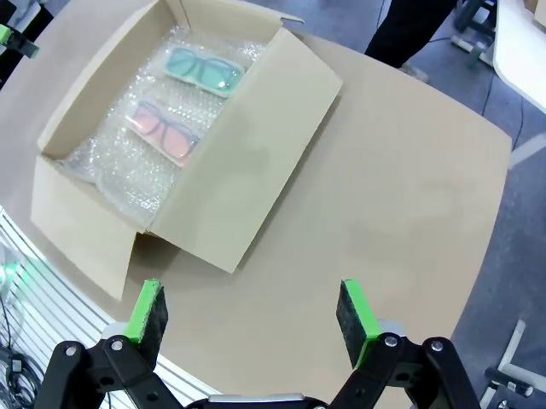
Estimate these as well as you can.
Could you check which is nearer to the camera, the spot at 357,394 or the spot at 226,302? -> the spot at 357,394
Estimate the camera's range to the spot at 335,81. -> 44.5 cm
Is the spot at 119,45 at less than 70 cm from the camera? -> yep
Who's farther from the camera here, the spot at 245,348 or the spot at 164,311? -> the spot at 245,348
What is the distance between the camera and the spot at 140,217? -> 40.8 cm
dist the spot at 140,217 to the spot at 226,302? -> 17.2 cm
